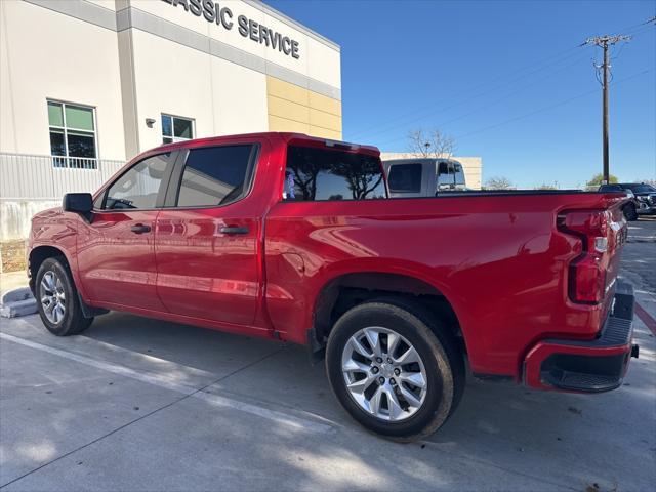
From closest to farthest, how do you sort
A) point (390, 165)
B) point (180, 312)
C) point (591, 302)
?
1. point (591, 302)
2. point (180, 312)
3. point (390, 165)

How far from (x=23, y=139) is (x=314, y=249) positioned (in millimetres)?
14286

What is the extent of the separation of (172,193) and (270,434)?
2.12 m

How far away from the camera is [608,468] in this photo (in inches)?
108

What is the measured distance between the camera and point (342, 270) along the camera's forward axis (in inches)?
120

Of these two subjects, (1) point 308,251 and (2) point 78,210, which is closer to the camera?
(1) point 308,251

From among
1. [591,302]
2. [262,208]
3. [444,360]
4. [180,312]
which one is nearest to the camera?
[591,302]

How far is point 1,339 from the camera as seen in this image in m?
5.26

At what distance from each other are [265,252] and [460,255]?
54.8 inches

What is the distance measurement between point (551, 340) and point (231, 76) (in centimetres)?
2081

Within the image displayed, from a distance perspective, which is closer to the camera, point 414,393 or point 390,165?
point 414,393

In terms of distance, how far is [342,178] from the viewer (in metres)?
4.15

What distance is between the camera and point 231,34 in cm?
2088

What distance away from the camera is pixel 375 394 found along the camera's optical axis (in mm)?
3055

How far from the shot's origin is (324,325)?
3.38 meters

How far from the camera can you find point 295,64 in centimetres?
2503

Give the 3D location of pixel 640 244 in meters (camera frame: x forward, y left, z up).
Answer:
(12.99, -8.36, 0.04)

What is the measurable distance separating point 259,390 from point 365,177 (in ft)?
6.75

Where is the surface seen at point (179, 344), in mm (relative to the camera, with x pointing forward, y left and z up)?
(4996, 1525, -1018)

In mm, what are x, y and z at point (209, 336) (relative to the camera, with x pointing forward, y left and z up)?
(5242, 1279, -980)

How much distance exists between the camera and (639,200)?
23328 millimetres

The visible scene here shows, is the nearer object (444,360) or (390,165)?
(444,360)

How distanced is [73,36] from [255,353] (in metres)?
14.9
